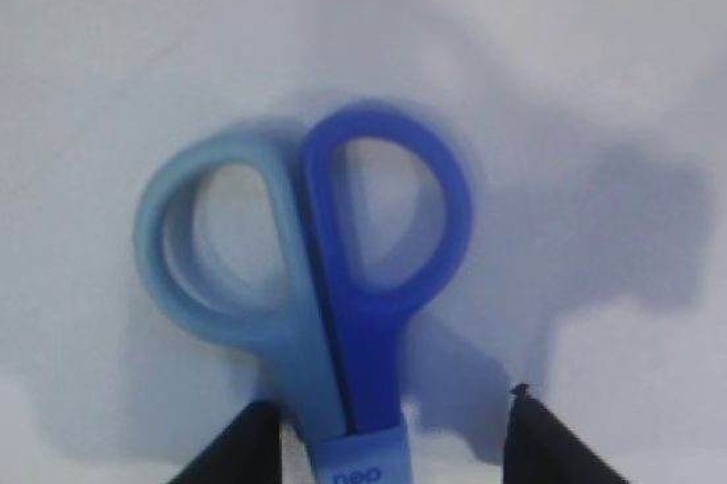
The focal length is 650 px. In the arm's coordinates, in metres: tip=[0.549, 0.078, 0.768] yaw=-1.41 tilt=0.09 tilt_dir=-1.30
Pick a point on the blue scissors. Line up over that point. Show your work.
Blue scissors: pixel (341, 338)
Where the gripper would land: (391, 446)
Offset right in the image ≈ -0.008 m
Offset up in the image ≈ 0.025 m
Image right, in the arm's axes = (cos(yaw), sin(yaw)) = (cos(-1.41), sin(-1.41)) = (0.160, -0.987)
Image up, in the arm's axes = (-sin(yaw), cos(yaw)) = (0.987, 0.160)
Move = offset right × image right + offset up × image up = -0.008 × (0.160, -0.987) + 0.025 × (0.987, 0.160) = (0.023, 0.012) m
Goal = tip + move = (0.549, 0.078) + (0.023, 0.012) = (0.572, 0.090) m
Distance to move = √(0.023² + 0.012²) = 0.026 m
Lined up before the move (within 0.02 m)? 0.026 ≥ 0.02, so no
